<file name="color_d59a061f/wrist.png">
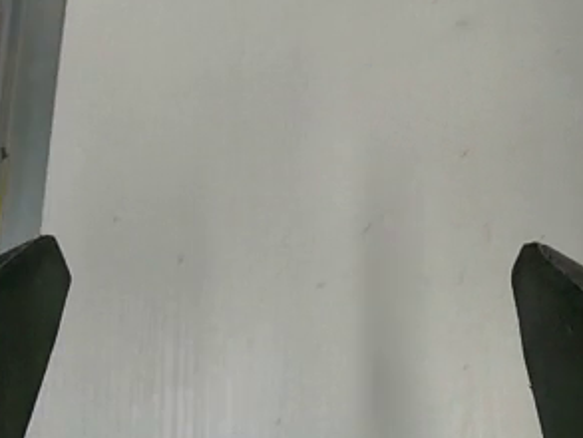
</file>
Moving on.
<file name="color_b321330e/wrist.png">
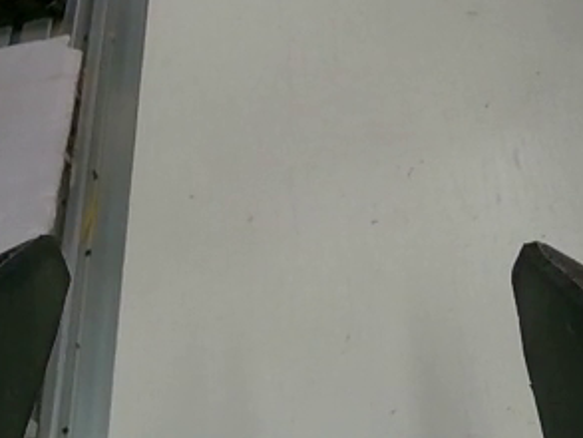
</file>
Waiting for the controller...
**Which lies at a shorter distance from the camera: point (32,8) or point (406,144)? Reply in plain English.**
Of point (32,8) and point (406,144), the lower depth value goes to point (406,144).

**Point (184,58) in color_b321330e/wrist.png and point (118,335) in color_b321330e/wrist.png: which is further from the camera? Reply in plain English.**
Given point (184,58) in color_b321330e/wrist.png and point (118,335) in color_b321330e/wrist.png, the farther one from the lens is point (184,58) in color_b321330e/wrist.png.

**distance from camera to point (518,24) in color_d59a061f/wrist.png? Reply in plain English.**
From the lens, point (518,24) in color_d59a061f/wrist.png is about 370 millimetres away.

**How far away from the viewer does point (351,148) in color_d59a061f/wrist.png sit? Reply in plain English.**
The estimated depth of point (351,148) in color_d59a061f/wrist.png from the camera is 366 millimetres.

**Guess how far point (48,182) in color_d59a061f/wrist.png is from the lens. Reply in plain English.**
By my estimate, point (48,182) in color_d59a061f/wrist.png is 380 millimetres from the camera.

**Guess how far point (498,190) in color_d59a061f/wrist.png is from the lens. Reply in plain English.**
Measured from the camera, point (498,190) in color_d59a061f/wrist.png is 353 millimetres away.

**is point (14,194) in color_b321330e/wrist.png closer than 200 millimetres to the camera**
No

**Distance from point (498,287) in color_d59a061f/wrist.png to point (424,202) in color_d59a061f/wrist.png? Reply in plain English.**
Measured in 3D, the distance from point (424,202) in color_d59a061f/wrist.png to point (498,287) in color_d59a061f/wrist.png is 50 millimetres.

